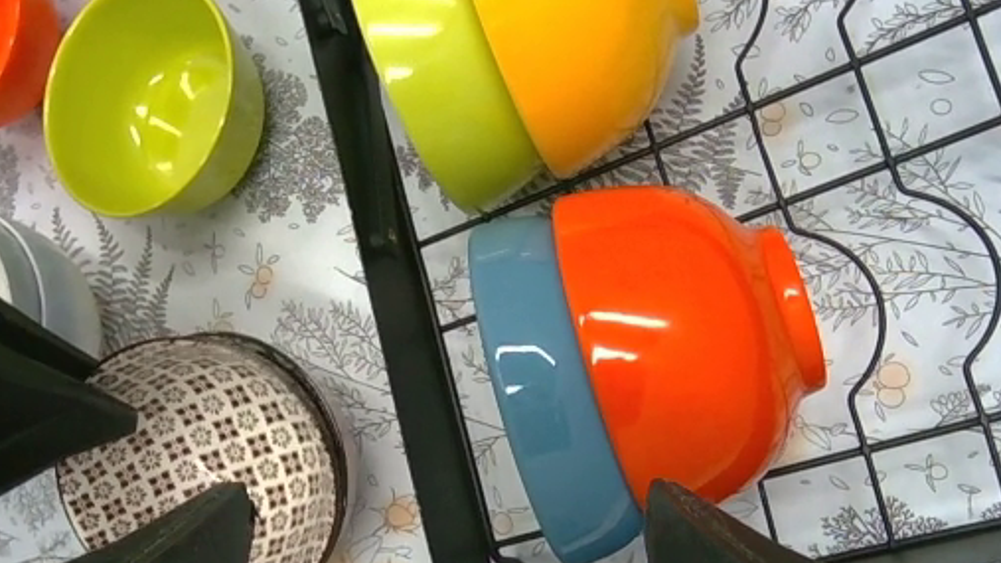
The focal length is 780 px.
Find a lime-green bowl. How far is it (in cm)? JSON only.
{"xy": [413, 56], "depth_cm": 22.9}
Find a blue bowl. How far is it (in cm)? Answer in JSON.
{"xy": [541, 392], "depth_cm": 20.3}
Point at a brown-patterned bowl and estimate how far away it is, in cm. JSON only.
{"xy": [206, 451], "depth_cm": 29.0}
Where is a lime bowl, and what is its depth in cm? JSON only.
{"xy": [147, 95], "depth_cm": 39.6}
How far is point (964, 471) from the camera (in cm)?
26.7
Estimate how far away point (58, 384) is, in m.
0.271
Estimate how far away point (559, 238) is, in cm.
21.4
